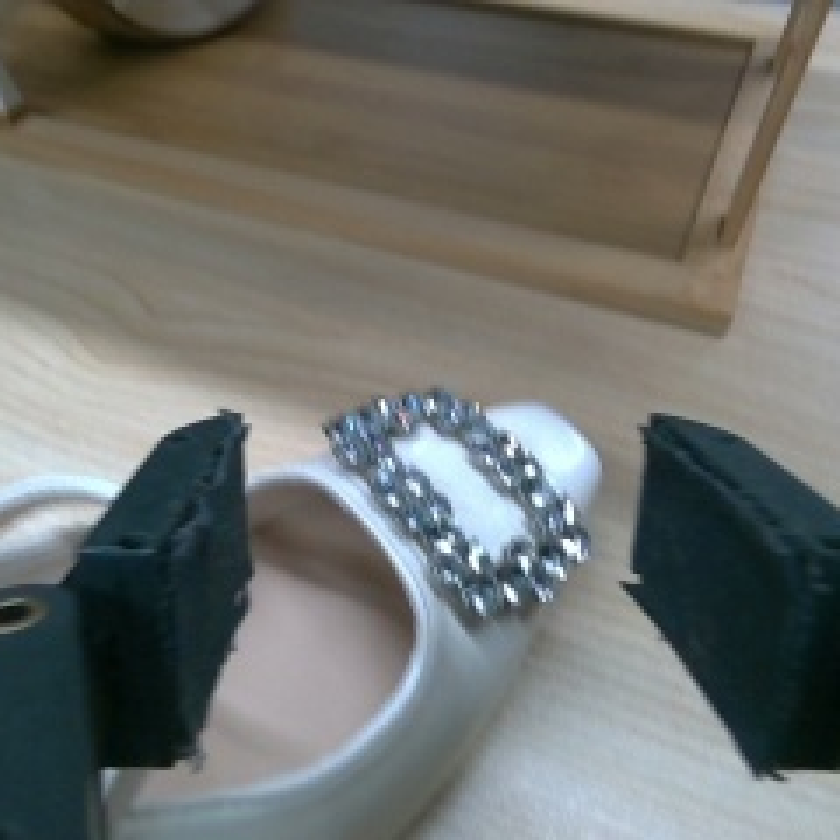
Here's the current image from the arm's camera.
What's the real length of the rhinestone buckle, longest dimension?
56 mm
